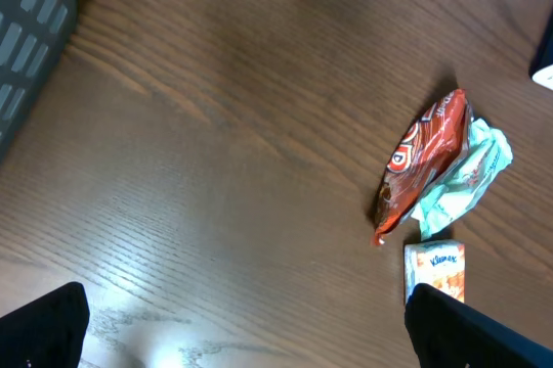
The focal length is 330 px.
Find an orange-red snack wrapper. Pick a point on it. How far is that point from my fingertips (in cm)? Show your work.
Where the fingertips would meet: pixel (242, 302), depth ≈ 9.5 cm
Orange-red snack wrapper: pixel (433, 146), depth ≈ 31.1 cm
Ahead = object depth − fingertip depth = 31.1 − 9.5 = 21.6 cm
Right of the fingertips ≈ 17.7 cm
Down from the fingertips ≈ -7.0 cm
Total distance = √(ahead² + right² + down²) = √(21.6² + 17.7² + (-7.0)²) = 28.8 cm
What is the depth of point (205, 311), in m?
0.326
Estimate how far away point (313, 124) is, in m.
0.323
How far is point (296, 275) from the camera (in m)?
0.334
